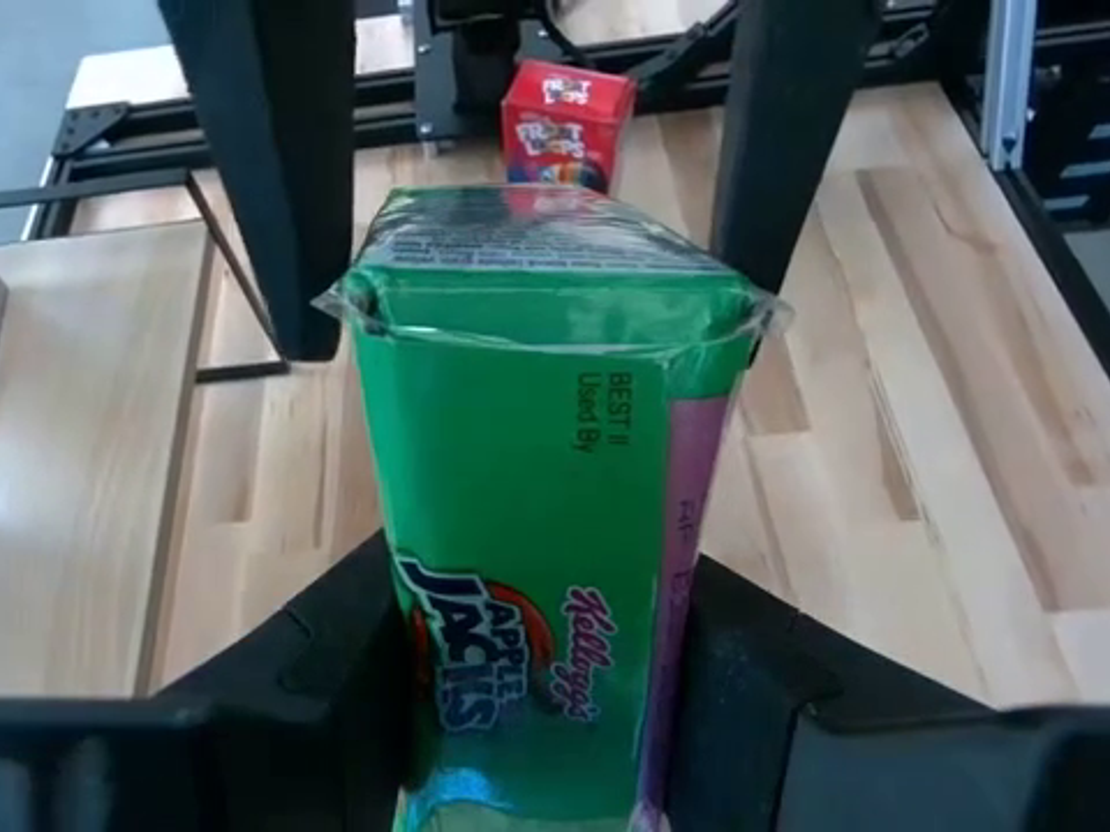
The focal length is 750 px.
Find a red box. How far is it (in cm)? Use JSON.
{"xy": [570, 105], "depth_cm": 45.6}
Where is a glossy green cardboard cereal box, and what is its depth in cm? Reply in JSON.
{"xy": [558, 331], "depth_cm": 6.8}
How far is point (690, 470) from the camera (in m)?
0.07
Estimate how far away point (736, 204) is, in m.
0.08
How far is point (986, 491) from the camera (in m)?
0.43
